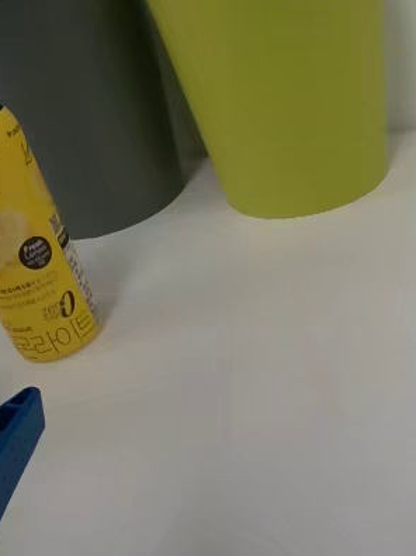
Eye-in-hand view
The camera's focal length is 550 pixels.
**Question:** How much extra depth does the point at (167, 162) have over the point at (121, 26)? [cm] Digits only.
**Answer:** 9.2

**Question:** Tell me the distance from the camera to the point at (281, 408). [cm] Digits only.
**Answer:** 29.3

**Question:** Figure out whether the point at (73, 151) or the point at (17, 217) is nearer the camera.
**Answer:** point at (17, 217)

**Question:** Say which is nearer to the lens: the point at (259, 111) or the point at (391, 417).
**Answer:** point at (391, 417)

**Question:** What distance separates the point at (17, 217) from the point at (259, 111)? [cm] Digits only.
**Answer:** 19.4

